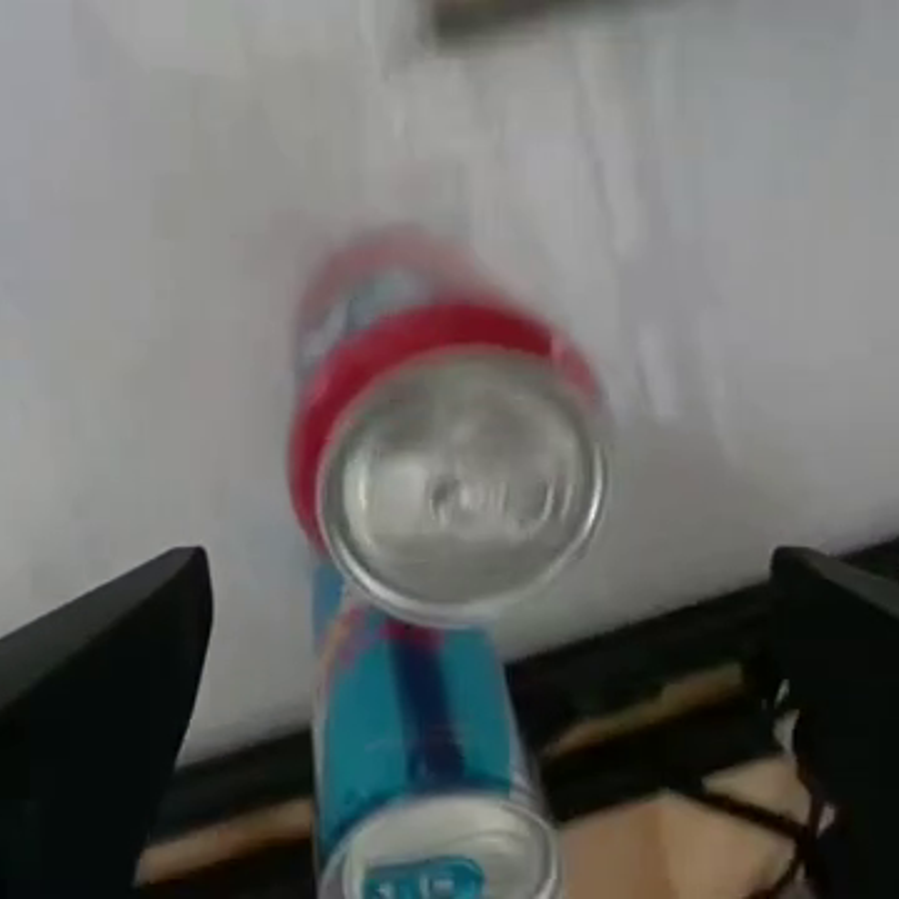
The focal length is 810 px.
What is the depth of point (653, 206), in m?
0.253
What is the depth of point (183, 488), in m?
0.269
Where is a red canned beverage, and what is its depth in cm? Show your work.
Position in the image: (448, 428)
Edges: (332, 558), (528, 312)
Apparent size = √((528 - 332)² + (558 - 312)²) = 315 px
Physical size ≈ 5.8 cm
Depth = focal length × physical size / apparent size = 810 × 5.8 / 315 = 14.9 cm
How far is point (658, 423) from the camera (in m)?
0.283
